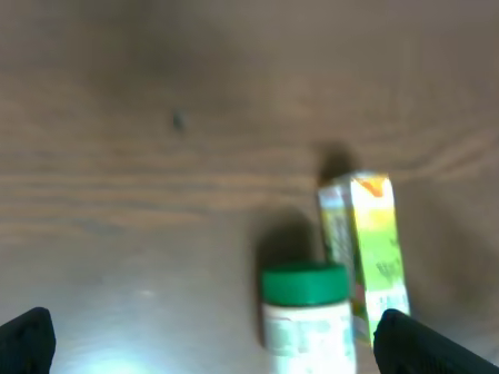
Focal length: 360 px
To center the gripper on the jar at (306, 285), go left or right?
right
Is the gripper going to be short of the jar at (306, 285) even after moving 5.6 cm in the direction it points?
yes
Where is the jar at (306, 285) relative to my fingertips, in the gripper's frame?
right by 6.9 cm; down by 9.8 cm; forward by 13.7 cm
